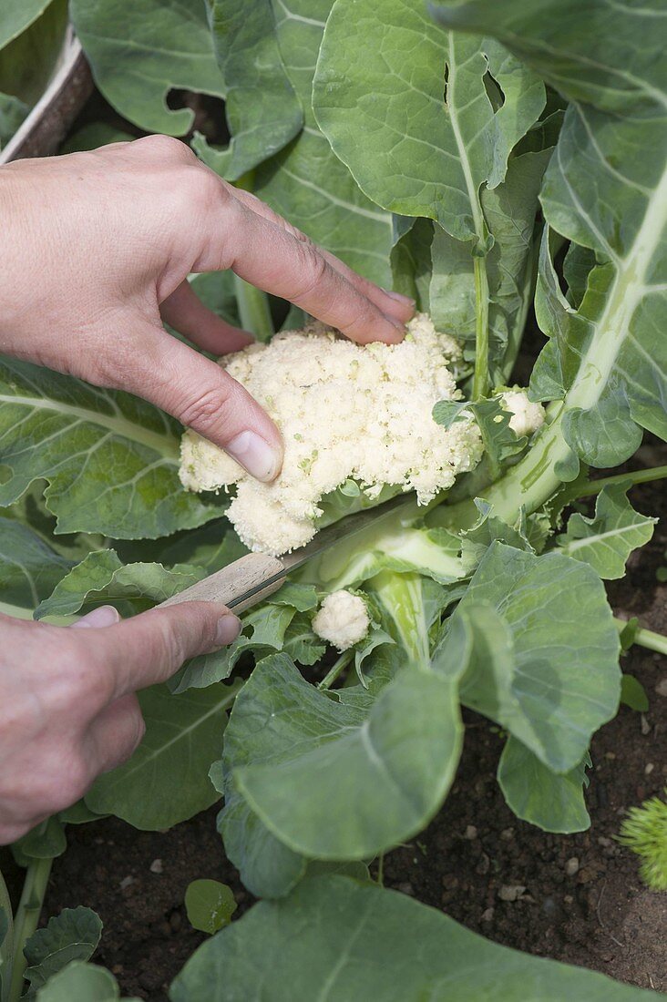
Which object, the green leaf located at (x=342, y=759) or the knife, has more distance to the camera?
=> For the green leaf located at (x=342, y=759) versus the knife, the deeper object is the knife.
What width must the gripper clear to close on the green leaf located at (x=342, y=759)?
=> The green leaf located at (x=342, y=759) is approximately 7.0 centimeters in width.
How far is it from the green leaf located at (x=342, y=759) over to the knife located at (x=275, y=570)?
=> Taking depth into account, the green leaf located at (x=342, y=759) and the knife located at (x=275, y=570) are 13.4 centimeters apart.
